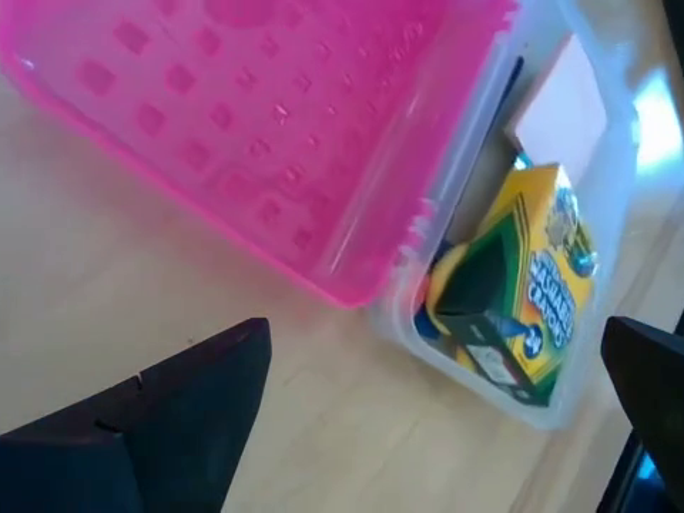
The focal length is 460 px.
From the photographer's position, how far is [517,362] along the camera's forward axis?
0.630ft

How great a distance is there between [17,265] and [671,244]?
47.9 centimetres

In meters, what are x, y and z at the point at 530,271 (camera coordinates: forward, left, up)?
(0.196, -0.083, -0.007)

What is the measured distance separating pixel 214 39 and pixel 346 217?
0.268ft

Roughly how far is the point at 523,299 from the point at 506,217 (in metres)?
0.044

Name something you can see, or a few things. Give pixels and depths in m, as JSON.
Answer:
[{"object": "green-yellow crayon box", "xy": [522, 291], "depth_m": 0.192}]

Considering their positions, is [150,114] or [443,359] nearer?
[150,114]

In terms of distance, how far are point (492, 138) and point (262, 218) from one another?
0.141 m

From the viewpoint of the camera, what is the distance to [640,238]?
0.362 metres

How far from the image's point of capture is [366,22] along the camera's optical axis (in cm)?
20.5

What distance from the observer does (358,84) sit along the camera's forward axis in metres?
0.203

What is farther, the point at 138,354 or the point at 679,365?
the point at 138,354

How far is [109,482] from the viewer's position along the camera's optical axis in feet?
0.189

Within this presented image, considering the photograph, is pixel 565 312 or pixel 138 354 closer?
pixel 138 354

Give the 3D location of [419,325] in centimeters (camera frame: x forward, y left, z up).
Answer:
(20.8, -3.6, -3.2)

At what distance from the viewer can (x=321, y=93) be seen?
0.628ft

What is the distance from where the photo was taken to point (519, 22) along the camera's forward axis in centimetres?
22.5

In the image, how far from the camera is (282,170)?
182 millimetres
